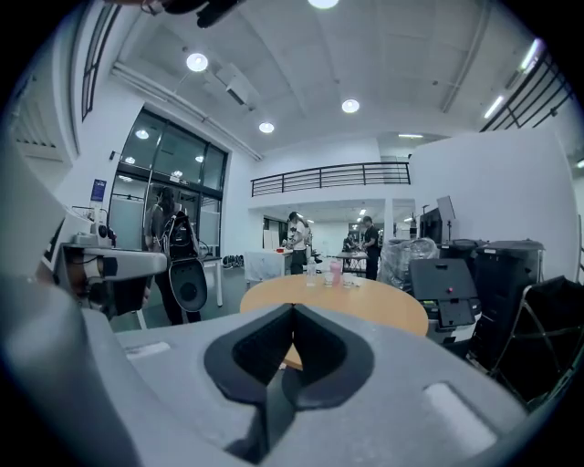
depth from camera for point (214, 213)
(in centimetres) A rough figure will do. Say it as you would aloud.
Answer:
Four hundred thirty-eight centimetres
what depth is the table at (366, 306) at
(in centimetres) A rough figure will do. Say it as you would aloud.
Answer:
Sixty-one centimetres
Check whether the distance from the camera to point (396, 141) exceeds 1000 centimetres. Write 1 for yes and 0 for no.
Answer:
0
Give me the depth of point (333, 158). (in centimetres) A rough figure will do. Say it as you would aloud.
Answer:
Four hundred fifty-nine centimetres
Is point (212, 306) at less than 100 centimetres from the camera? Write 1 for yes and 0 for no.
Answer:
0
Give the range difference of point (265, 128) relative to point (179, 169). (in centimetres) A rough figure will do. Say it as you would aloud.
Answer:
Seventy-seven centimetres
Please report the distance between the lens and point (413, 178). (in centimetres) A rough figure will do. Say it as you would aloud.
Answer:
Three hundred twenty-four centimetres
